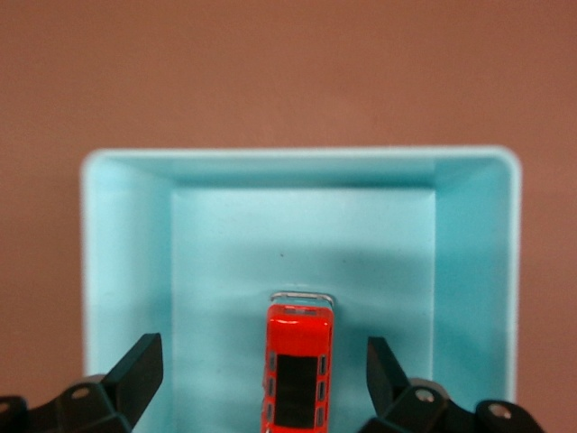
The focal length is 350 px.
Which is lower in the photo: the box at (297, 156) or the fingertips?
The fingertips.
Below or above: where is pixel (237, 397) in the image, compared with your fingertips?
Below.
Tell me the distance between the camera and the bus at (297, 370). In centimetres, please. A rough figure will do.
23 centimetres.
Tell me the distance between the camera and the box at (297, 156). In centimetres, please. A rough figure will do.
21 centimetres.
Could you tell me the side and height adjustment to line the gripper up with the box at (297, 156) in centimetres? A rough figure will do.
Right: 2 centimetres, up: 9 centimetres.
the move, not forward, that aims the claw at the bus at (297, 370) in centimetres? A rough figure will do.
Right: 2 centimetres, down: 5 centimetres.
